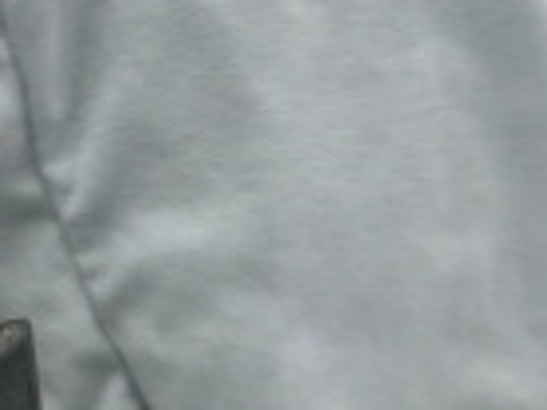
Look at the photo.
In three-dimensional space, how far apart are pixel (521, 364) and pixel (446, 143) (meters)? -> 0.050
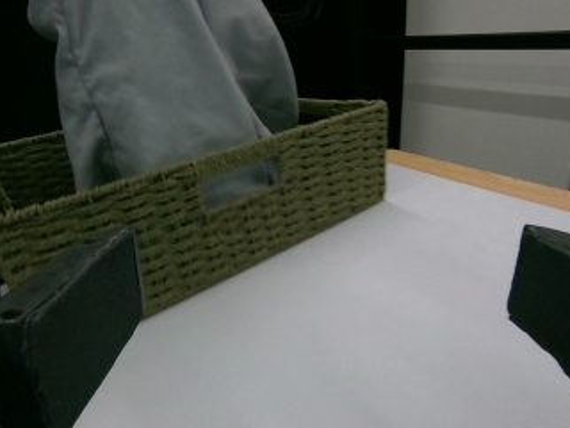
In three-dimensional space, how far apart are pixel (93, 312) and pixel (120, 329) (meters)? -> 0.011
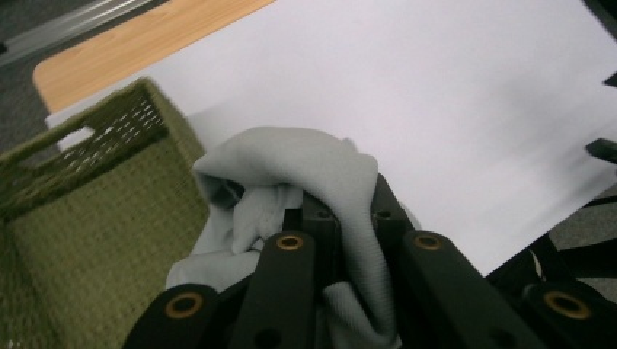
In three-dimensional space, how far apart are pixel (265, 55) and pixel (560, 149) (meters)? -> 0.454
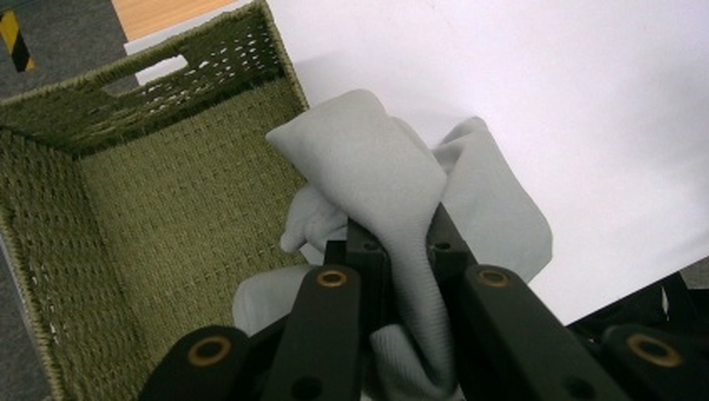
In three-dimensional space, how far apart are pixel (67, 289) and pixel (564, 186) (meters)? -> 0.509
